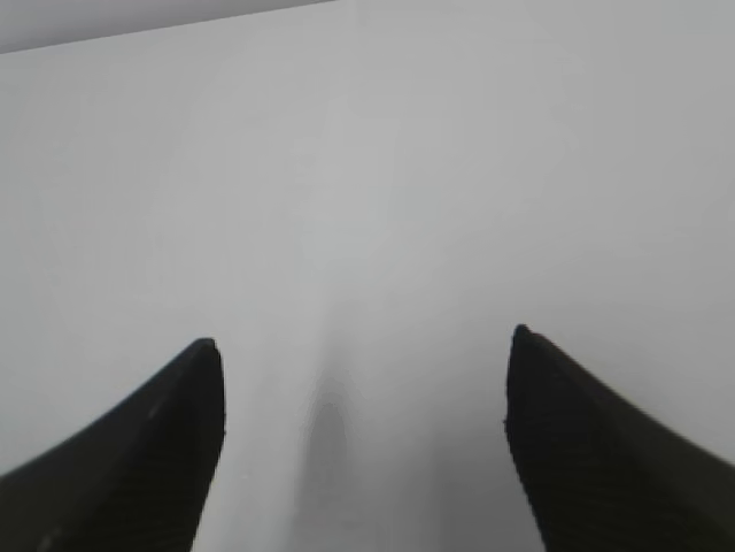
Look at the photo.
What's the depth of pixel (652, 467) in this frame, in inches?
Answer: Depth: 2.8 inches.
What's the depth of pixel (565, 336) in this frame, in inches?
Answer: Depth: 7.4 inches.
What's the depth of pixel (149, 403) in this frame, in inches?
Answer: Depth: 3.5 inches.
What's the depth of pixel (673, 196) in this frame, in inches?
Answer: Depth: 8.6 inches.
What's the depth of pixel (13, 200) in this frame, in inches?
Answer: Depth: 11.5 inches.
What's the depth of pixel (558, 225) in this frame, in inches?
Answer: Depth: 8.6 inches.
